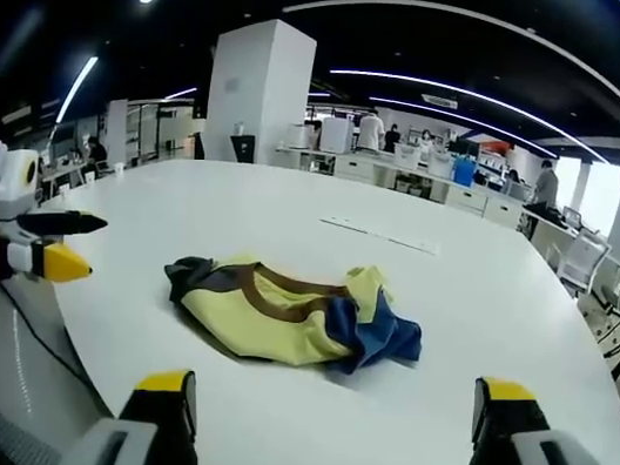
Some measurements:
Measured from the camera, the point at x=251, y=146 is 2.75 m away.
The distance from the camera to the point at x=506, y=298 is 0.35 m.
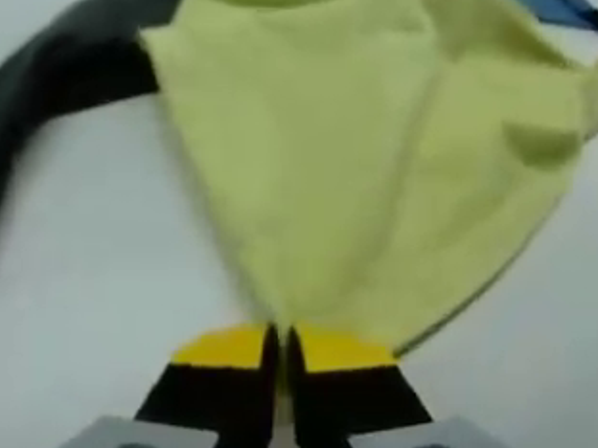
Measured from the camera, the point at x=462, y=73 is 0.23 m away.
The distance from the camera to the round white table at x=14, y=336 is 0.12 m.
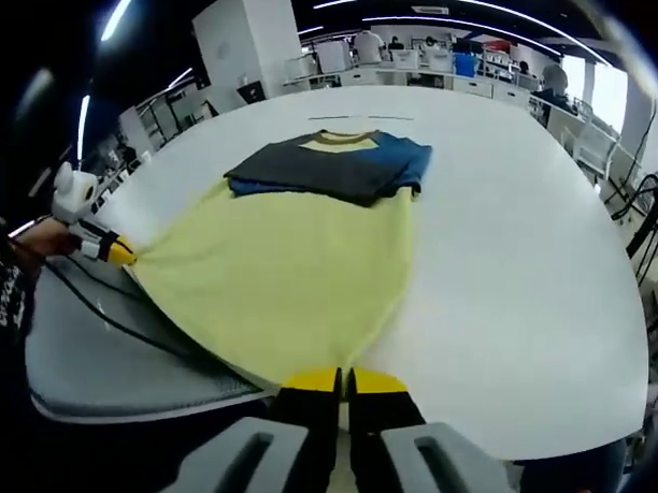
Measured from the camera, the shirt at x=280, y=271 is 0.18 m away.
The distance from the camera to the point at x=408, y=151 is 0.32 m.
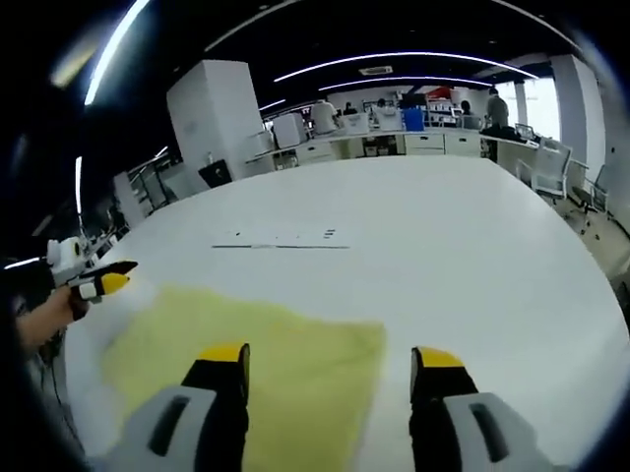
Measured from the camera, the garment at x=285, y=345 is 0.17 m away.
The distance from the camera to the point at x=196, y=163 is 2.44 m.
